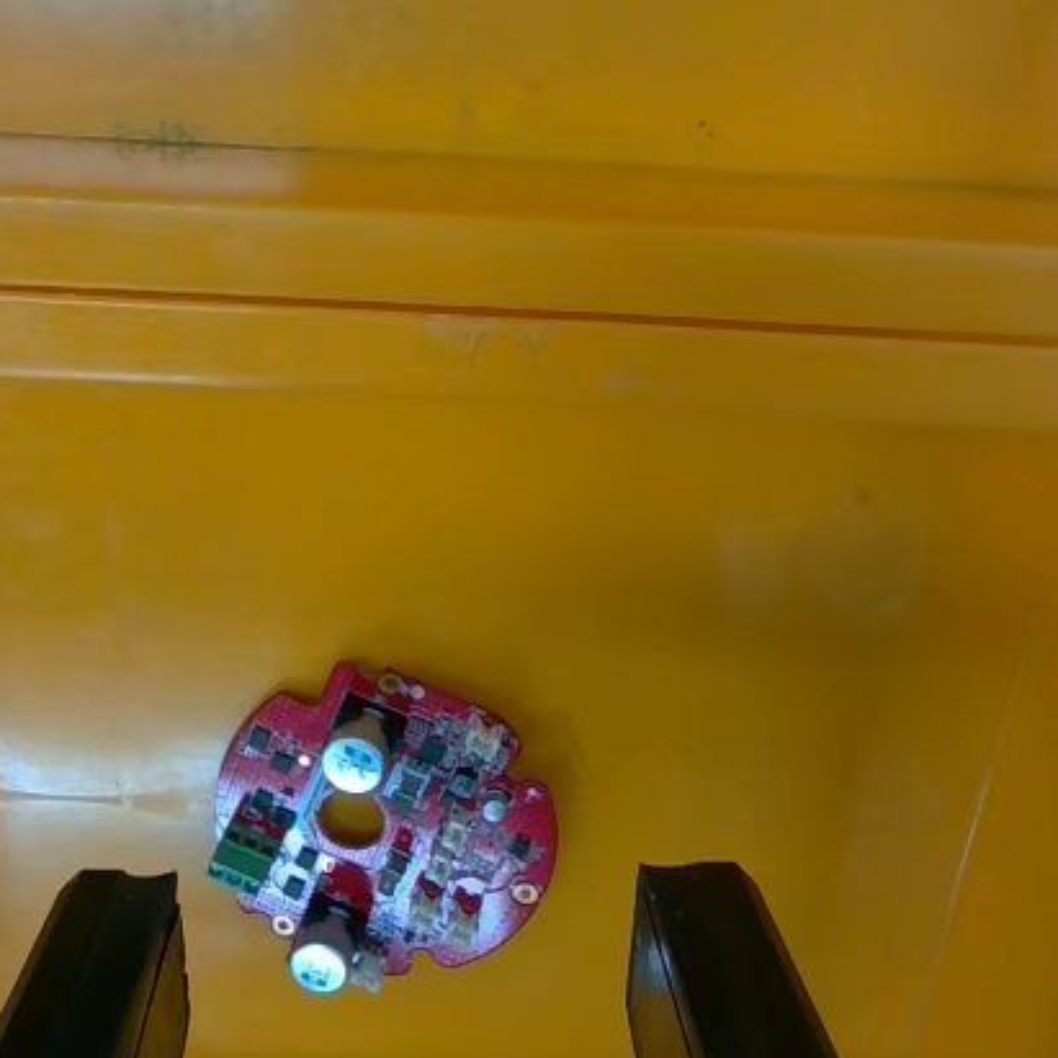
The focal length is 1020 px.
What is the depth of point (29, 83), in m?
0.22
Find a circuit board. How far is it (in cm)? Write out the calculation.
Pixel: (433, 830)
Edges: (275, 697), (486, 954)
Size in the image = √((486 - 275)² + (954 - 697)²) = 333 px
Actual size ≈ 9.1 cm
Distance = focal length · actual size / size in the image = 1020 · 9.1 / 333 = 27.9 cm
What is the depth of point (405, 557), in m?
0.25
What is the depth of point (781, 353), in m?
0.17
